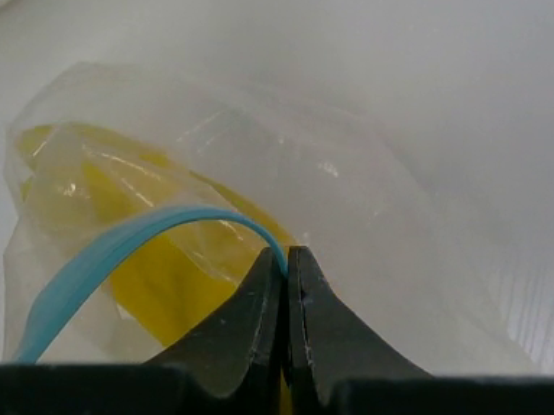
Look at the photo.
[request] Need depth of the surface at x=553, y=112 from the camera. Roughly is fine.
[reply] In camera coordinates, the surface at x=553, y=112 has a depth of 285 millimeters.
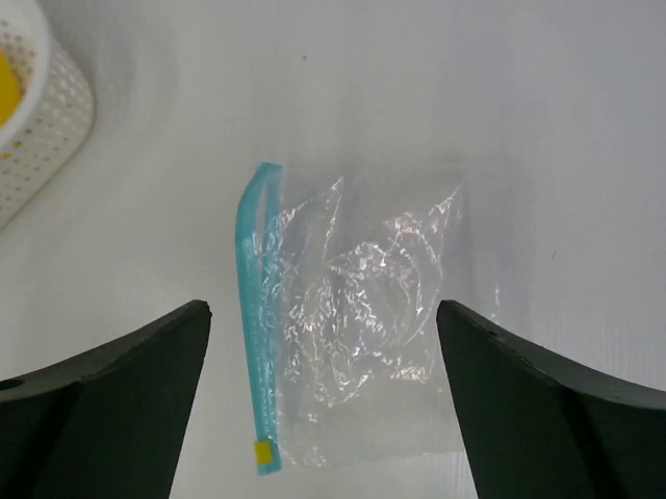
[request] Need depth of the surface at x=226, y=81 from the camera. Roughly is fine.
[reply] In camera coordinates, the surface at x=226, y=81 has a depth of 346 millimeters.
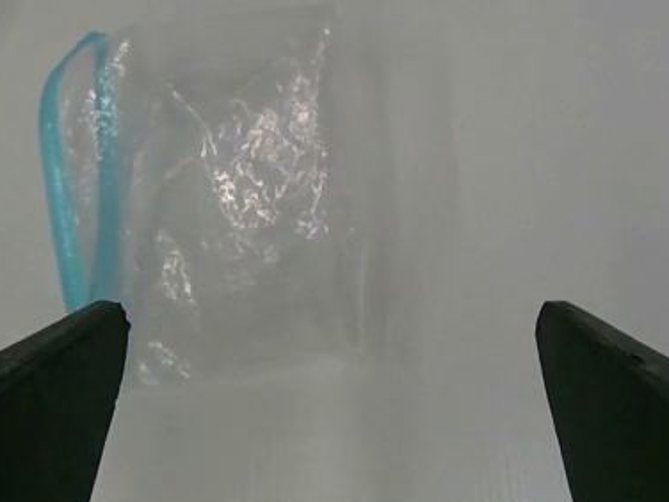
[request] Need depth of the surface at x=479, y=68 from the camera. Roughly is fine.
[reply] In camera coordinates, the surface at x=479, y=68 has a depth of 443 millimeters.
